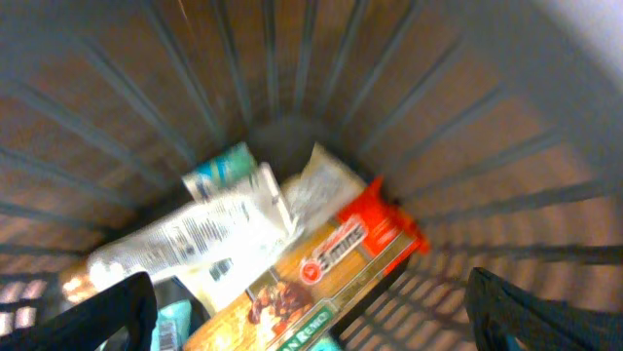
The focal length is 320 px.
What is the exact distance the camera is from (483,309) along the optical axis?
0.085m

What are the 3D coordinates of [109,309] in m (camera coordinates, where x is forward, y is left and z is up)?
(0.074, 0.048, -0.031)

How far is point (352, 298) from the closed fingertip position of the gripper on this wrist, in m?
0.250

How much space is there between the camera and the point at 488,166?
0.726ft

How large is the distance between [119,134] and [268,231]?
0.556ft

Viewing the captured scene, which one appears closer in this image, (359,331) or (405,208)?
(359,331)

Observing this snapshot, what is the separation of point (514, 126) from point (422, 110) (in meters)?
0.069

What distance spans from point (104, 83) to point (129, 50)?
0.084 ft

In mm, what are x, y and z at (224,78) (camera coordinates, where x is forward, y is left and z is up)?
(248, 70, 77)

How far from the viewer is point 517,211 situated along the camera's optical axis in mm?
217

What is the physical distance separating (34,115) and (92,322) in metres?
0.160

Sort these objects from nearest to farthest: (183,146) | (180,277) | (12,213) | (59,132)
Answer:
(59,132) → (12,213) → (183,146) → (180,277)

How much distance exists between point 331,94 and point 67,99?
0.718 feet

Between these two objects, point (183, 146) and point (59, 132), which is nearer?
point (59, 132)

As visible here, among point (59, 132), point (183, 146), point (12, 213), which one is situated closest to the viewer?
point (59, 132)

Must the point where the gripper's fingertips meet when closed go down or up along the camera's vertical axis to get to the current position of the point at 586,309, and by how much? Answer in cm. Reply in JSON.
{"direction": "down", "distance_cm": 3.6}

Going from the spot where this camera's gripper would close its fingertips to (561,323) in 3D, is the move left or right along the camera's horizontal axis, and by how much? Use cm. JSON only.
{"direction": "right", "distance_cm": 5.0}

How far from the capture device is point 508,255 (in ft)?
0.741

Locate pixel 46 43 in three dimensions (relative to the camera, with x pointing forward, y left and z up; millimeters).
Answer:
(146, 125, 62)

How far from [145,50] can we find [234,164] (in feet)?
0.594

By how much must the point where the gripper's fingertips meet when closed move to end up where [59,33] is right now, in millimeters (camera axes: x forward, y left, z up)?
(51, 118, 100)

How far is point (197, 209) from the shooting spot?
1.079 ft

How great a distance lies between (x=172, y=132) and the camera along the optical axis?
0.846ft

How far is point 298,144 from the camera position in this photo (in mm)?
377

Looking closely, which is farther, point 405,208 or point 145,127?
point 405,208

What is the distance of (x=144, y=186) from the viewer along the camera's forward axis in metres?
0.296

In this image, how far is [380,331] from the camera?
275 millimetres
